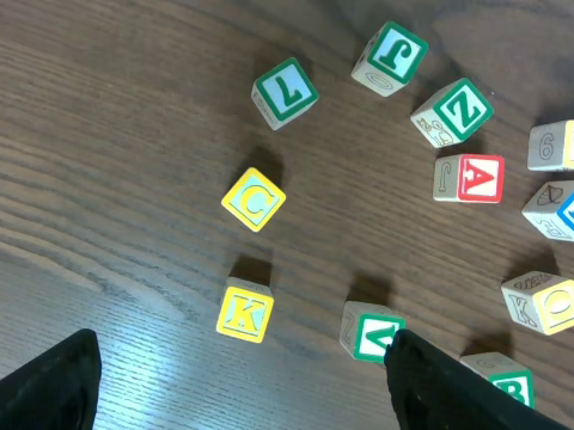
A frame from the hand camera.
Prompt: For someone standing across from the camera and looking straight back at it, is the block near (396, 48) to the right or left of the yellow cube near (252, 201)? Format: JSON
Response: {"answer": "left"}

Prompt: After a horizontal flip of the image, would the block near (396, 48) sit on the right side of the yellow cube near (252, 201)? Format: JSON
Response: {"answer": "no"}

